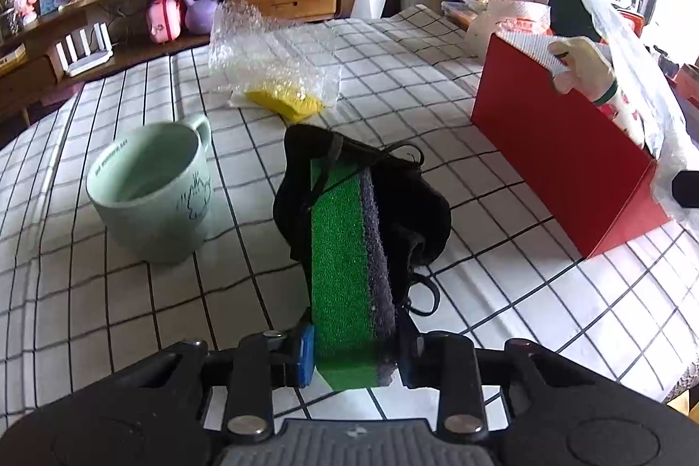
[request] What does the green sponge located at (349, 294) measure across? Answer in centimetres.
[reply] 3.1 centimetres wide.
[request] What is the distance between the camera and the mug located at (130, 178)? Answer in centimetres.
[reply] Somewhere near 24.9 centimetres.
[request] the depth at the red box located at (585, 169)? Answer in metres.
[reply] The camera is 0.247 metres from the red box located at (585, 169).
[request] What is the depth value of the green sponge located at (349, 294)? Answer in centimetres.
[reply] 14.6 centimetres or so.
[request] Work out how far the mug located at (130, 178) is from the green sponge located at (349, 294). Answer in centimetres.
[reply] About 21.2 centimetres.
